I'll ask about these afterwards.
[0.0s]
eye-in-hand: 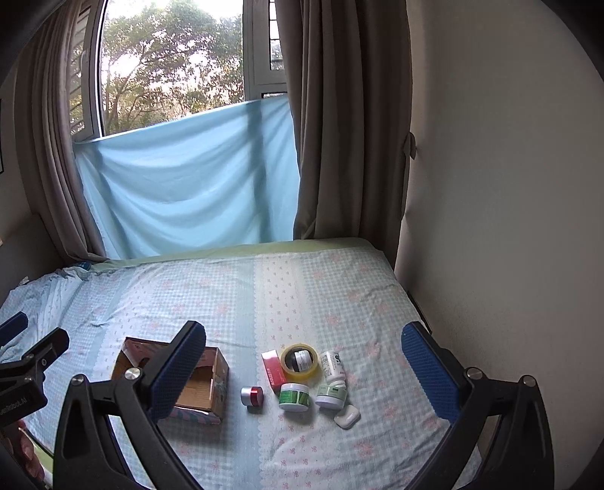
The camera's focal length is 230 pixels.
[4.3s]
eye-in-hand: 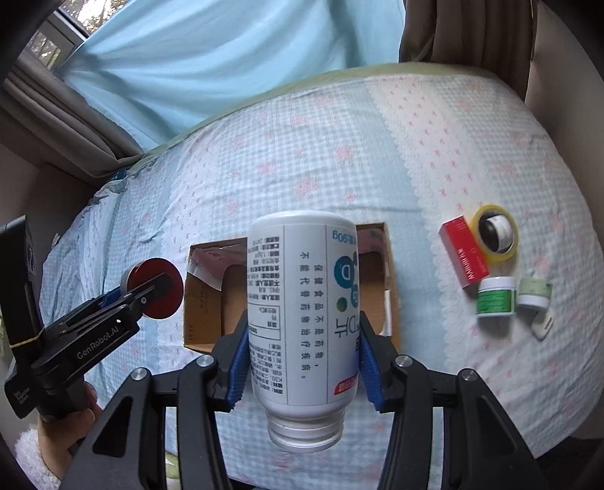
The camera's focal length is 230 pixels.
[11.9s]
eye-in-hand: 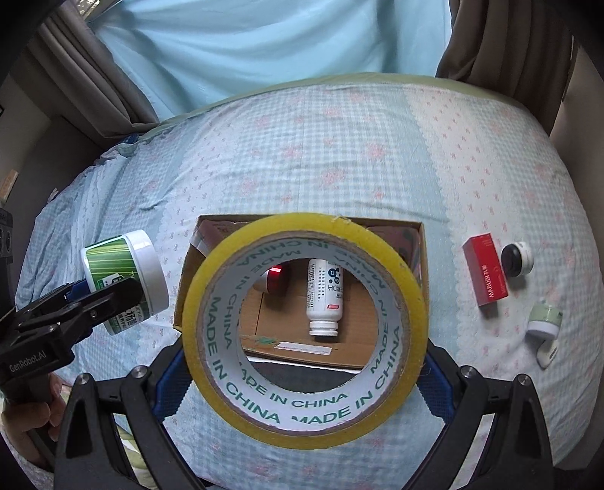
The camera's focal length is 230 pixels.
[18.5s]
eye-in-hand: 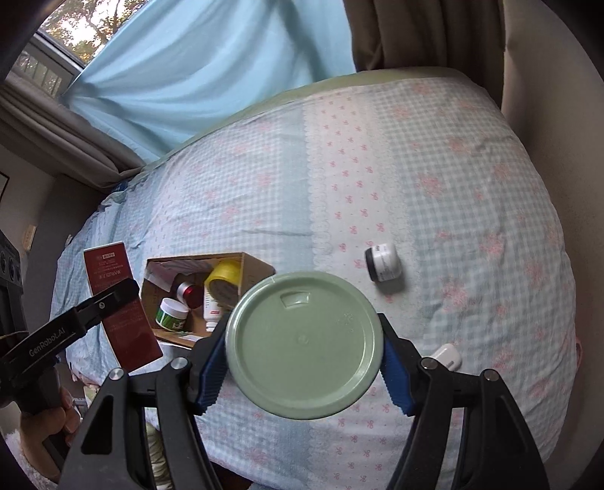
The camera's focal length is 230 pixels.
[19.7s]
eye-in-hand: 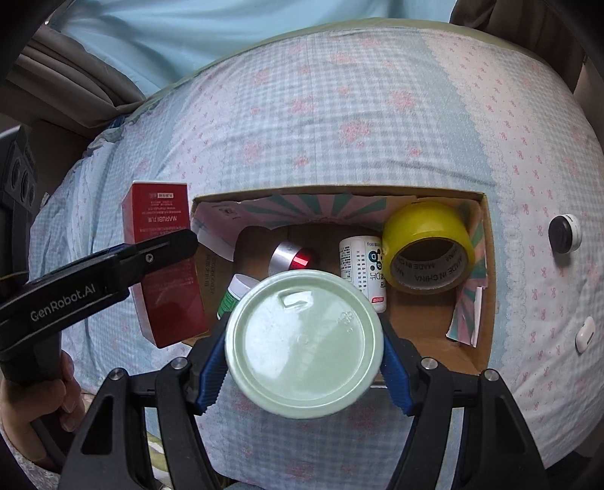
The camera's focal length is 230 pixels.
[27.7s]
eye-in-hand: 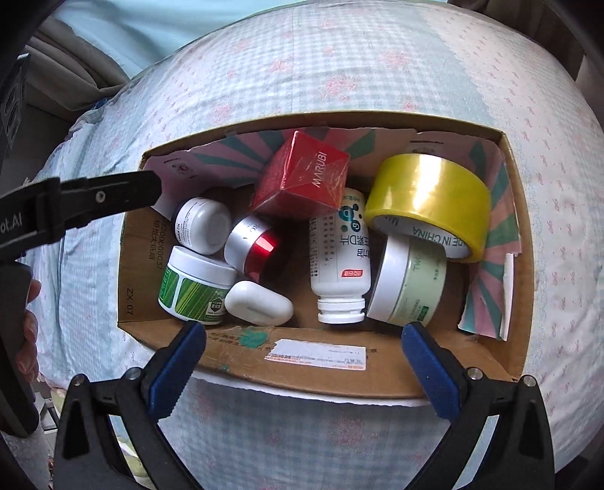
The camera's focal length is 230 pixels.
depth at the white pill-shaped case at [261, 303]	181 mm.
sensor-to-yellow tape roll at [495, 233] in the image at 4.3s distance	260 mm.
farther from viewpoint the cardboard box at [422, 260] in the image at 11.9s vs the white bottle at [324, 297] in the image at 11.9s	The white bottle.
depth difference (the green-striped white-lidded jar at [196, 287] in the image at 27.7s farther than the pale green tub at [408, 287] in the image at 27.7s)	44 mm.
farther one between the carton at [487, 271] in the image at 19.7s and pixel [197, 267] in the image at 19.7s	Pixel [197, 267] in the image at 19.7s.
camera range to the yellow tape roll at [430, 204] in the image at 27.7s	111 mm.
